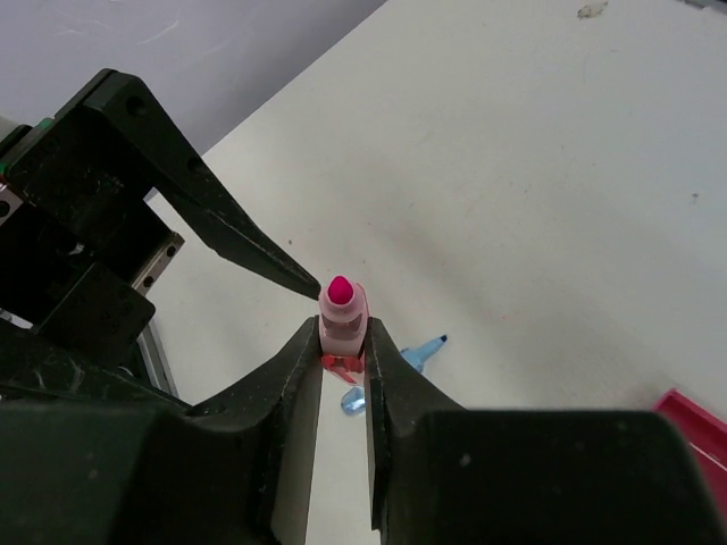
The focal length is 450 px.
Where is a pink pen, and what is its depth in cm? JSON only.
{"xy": [342, 300], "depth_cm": 12.6}
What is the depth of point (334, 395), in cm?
43.7
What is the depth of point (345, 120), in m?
0.58
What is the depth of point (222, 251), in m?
0.23
